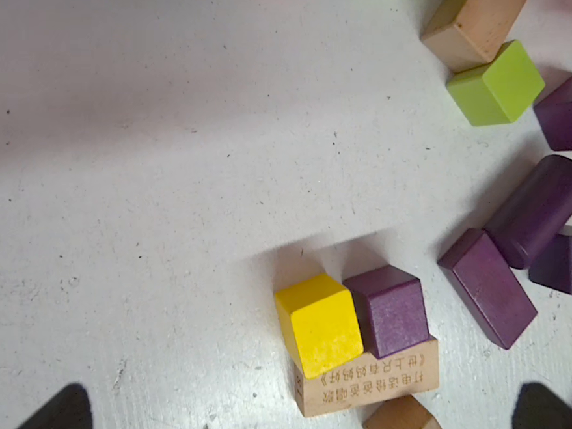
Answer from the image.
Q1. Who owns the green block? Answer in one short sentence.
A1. I can't tell from the photo who owns it.

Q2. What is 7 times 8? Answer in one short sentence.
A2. Seven times eight is 56.

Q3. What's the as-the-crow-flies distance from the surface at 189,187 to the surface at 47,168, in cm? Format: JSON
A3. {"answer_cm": 5.8}

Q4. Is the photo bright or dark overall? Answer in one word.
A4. Bright

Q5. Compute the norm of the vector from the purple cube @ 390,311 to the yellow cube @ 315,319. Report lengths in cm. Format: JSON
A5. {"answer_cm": 3.7}

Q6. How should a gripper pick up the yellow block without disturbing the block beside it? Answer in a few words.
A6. Grip opposite free sides, lift straight up.

